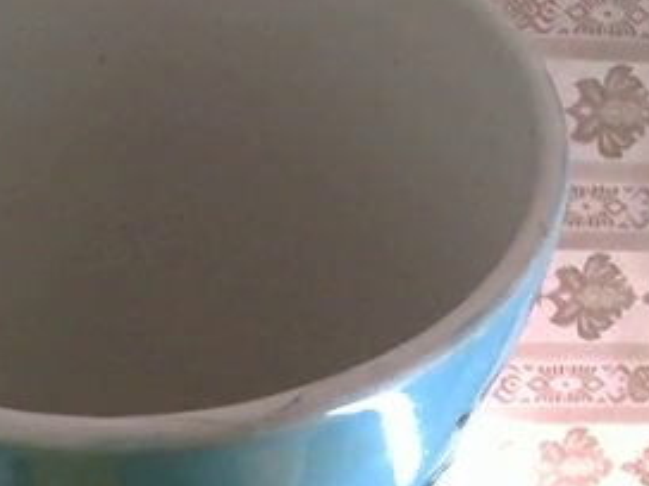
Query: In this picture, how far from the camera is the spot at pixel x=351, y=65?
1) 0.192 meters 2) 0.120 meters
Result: 2)
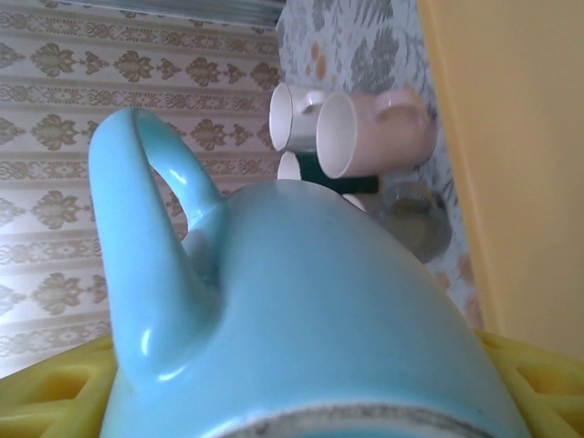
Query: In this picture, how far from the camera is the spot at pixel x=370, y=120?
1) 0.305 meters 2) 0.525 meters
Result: 1)
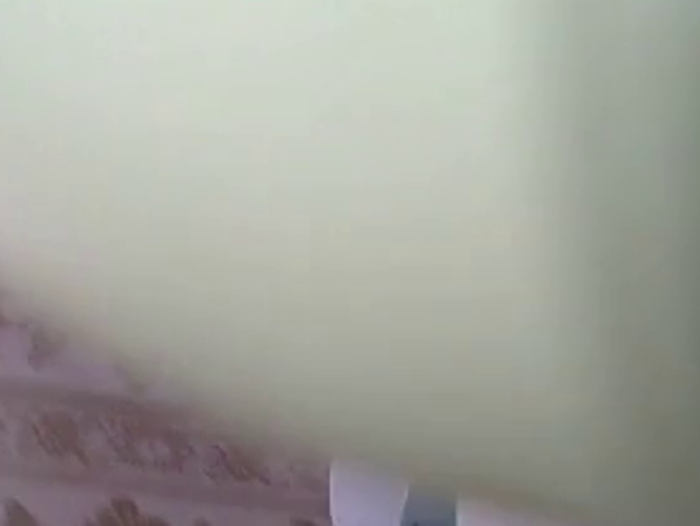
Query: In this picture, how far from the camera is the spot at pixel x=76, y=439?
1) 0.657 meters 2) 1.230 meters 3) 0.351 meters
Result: 1)
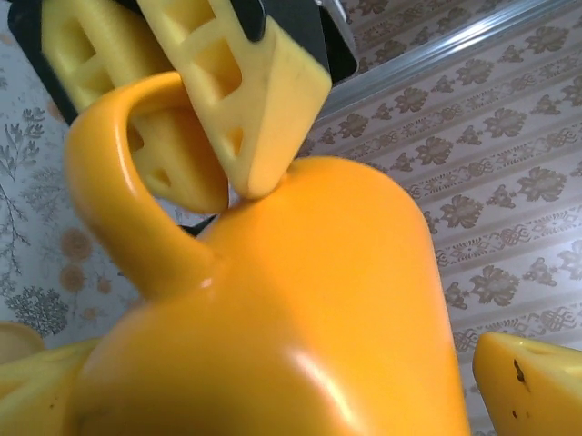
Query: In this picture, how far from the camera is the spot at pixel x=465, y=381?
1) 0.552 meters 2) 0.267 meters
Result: 1)
